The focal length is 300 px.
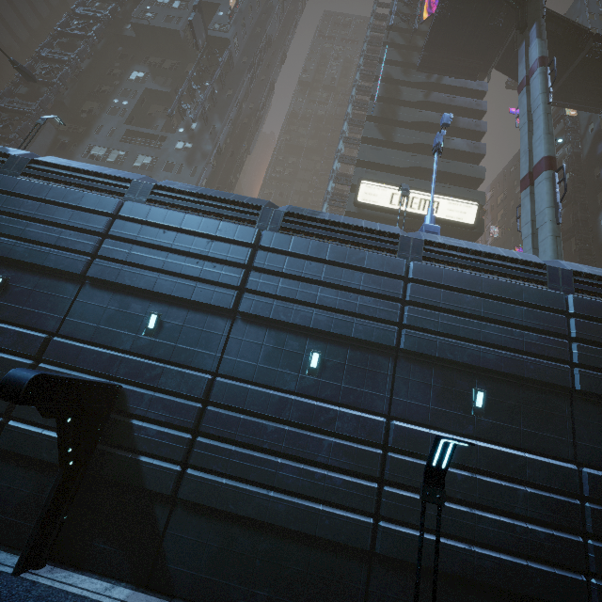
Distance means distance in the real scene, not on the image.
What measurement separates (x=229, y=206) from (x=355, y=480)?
1138 centimetres

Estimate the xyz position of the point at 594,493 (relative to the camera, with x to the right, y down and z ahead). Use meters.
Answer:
(8.87, 5.82, 9.11)

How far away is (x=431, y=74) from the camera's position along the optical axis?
107 ft

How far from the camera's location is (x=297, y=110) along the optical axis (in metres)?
68.8

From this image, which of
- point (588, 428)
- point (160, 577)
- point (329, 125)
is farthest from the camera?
point (329, 125)

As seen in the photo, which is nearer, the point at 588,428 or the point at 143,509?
the point at 143,509

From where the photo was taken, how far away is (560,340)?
10734mm

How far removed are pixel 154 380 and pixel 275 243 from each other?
6564 millimetres

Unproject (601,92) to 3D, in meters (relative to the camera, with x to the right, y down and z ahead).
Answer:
(27.24, -18.88, 27.28)

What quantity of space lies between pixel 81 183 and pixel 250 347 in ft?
35.6

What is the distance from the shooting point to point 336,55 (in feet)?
241

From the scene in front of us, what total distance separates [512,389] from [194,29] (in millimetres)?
41775

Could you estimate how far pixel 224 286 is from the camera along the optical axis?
11430 mm

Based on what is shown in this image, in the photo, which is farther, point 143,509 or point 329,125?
point 329,125

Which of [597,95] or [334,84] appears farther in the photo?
[334,84]

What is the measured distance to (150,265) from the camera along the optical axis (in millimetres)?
11539

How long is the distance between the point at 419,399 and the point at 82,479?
10756 mm

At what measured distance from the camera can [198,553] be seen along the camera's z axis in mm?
8641

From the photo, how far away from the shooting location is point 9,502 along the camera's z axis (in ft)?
29.6

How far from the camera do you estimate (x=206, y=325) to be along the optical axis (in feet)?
36.0

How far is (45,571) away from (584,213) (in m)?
41.6

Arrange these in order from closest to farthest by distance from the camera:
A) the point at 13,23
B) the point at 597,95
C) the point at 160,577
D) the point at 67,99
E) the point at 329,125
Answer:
the point at 160,577
the point at 597,95
the point at 67,99
the point at 13,23
the point at 329,125

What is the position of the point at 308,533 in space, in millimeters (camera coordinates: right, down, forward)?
(203, 6707, 8672)
